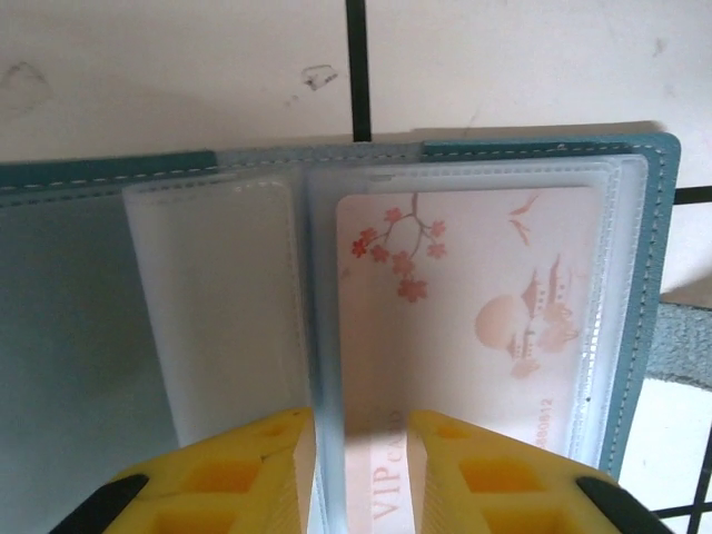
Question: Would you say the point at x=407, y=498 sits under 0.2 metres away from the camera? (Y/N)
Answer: Y.

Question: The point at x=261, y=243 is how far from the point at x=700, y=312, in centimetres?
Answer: I get 10.6 centimetres.

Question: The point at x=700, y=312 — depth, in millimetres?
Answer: 106 millimetres.

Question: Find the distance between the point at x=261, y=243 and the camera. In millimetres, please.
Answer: 84 millimetres, roughly.

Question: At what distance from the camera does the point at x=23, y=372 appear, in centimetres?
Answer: Its depth is about 9.0 centimetres.

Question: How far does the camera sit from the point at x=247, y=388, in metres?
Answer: It's roughly 0.093 metres from the lens.

